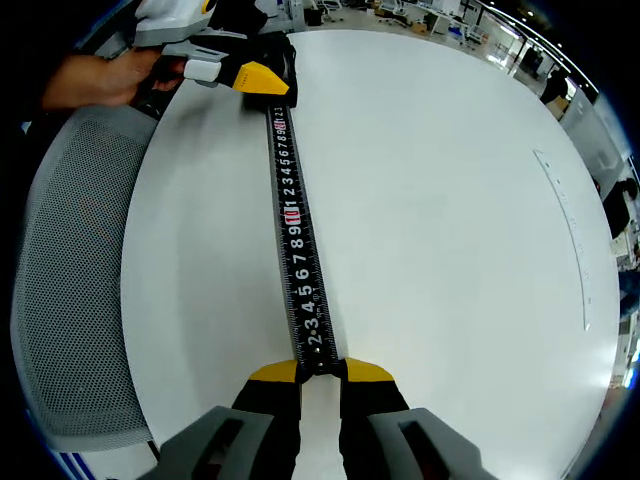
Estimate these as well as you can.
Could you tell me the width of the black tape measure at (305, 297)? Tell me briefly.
The black tape measure at (305, 297) has a width of 2.1 cm.

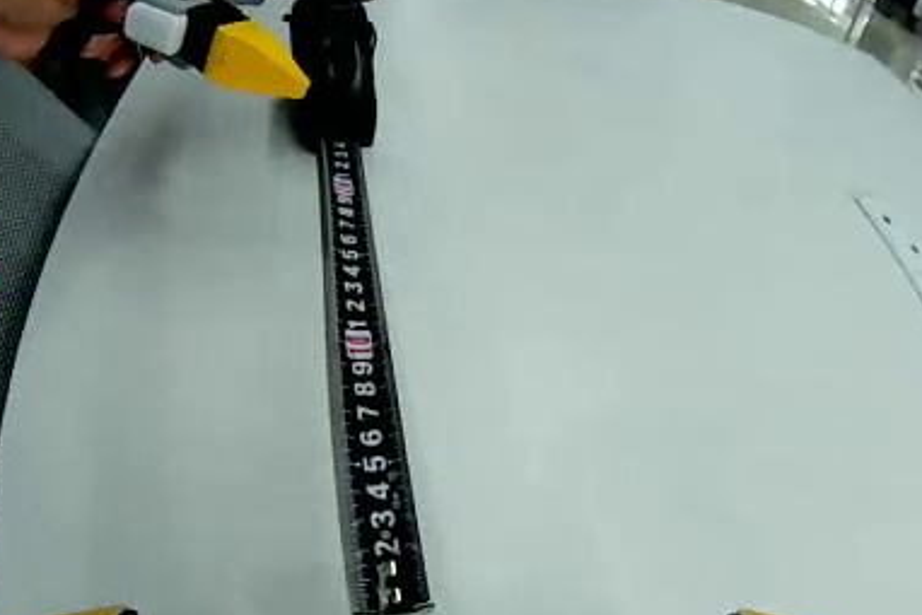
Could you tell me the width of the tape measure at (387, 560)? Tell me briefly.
The tape measure at (387, 560) has a width of 2.3 cm.

